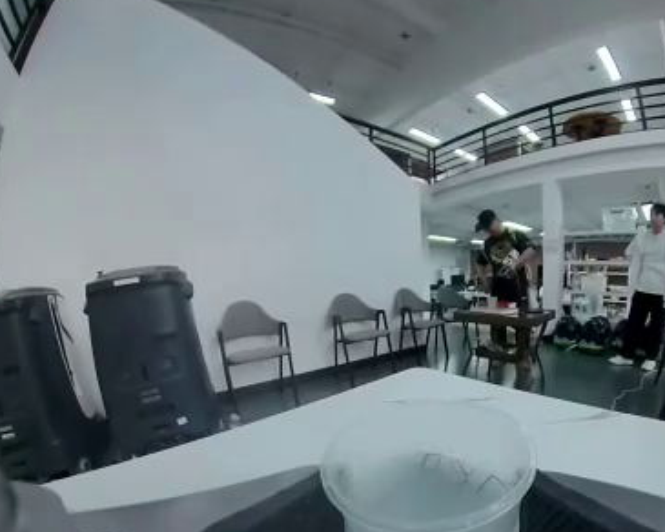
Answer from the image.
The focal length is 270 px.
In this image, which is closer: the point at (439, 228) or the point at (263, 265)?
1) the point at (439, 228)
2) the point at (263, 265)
2)
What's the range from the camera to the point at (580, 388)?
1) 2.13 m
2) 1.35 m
2)
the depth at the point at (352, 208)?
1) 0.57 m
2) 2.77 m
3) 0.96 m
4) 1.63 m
2)
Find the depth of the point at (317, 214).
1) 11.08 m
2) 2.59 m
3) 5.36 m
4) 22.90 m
2)
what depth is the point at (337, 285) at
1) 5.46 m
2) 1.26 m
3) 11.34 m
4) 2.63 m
4)
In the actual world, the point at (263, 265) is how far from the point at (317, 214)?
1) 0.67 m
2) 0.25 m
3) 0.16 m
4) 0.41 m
1)
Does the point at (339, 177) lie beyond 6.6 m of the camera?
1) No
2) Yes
1)
